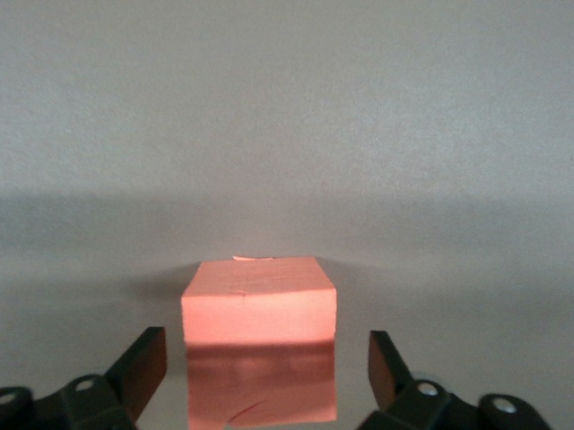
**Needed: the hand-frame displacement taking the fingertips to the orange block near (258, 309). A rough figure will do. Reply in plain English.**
The move that takes the tool tip to the orange block near (258, 309), in its own frame, is 0 inches to the left, 1 inch up and 1 inch back.

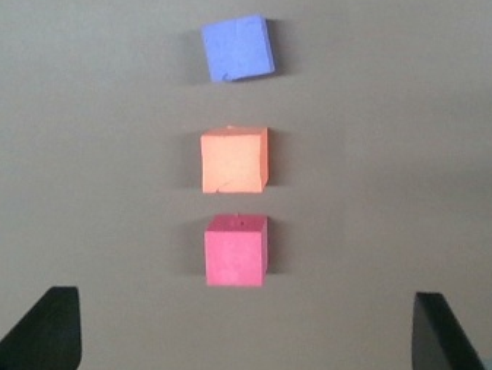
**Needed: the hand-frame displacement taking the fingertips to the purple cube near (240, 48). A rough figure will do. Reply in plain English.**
The move that takes the tool tip to the purple cube near (240, 48), in its own frame, is 1 inch to the left, 3 inches up and 16 inches forward.

